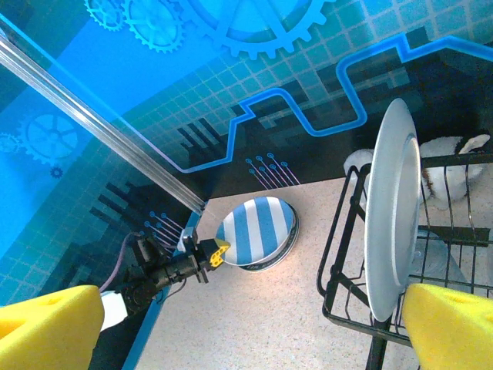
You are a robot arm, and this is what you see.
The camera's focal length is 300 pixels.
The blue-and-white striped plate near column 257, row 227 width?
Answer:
about 16.9 cm
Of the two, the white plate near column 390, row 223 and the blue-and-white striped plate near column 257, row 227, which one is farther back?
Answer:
the blue-and-white striped plate
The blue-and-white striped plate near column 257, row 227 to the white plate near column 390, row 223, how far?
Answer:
about 50.5 cm
